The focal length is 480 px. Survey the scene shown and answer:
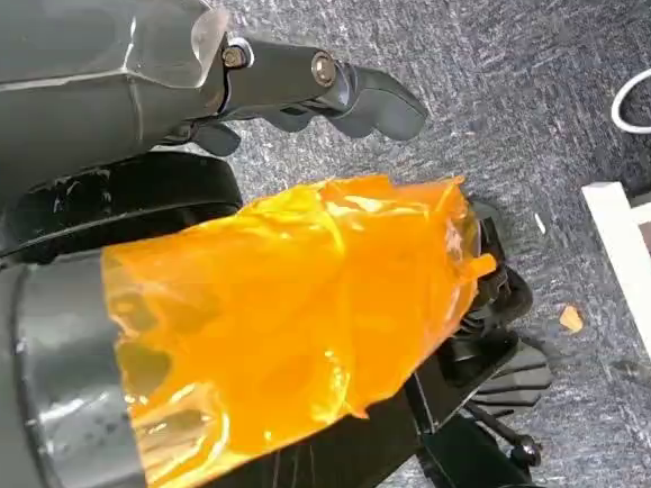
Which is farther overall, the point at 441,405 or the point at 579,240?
the point at 579,240

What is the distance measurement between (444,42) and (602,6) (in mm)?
156

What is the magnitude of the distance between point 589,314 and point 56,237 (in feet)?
1.821

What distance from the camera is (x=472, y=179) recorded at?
571 mm

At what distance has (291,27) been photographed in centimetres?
63.7

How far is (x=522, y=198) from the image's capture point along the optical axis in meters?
0.553

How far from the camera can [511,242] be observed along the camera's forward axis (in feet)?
1.849

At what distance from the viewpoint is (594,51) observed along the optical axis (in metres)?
0.510

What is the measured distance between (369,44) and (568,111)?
0.241 meters

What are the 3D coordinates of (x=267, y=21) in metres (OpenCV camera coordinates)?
(-0.080, -0.301, 0.649)

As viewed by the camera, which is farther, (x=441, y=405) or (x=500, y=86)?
(x=500, y=86)

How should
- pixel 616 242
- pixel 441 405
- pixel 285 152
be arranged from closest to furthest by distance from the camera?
1. pixel 441 405
2. pixel 616 242
3. pixel 285 152

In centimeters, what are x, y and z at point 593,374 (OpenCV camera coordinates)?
(29.6, 14.6, 54.7)

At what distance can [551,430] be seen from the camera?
569 mm

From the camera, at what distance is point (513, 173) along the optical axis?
554 mm

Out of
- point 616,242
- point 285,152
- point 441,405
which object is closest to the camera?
point 441,405

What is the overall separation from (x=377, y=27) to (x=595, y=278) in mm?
383

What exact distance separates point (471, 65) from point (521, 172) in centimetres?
13.4

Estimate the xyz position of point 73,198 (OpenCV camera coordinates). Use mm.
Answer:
(-70, -13, 130)

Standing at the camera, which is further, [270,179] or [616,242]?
[270,179]

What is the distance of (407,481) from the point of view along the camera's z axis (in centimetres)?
66.6

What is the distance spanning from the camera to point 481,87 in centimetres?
55.6

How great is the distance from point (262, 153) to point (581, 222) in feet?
1.324
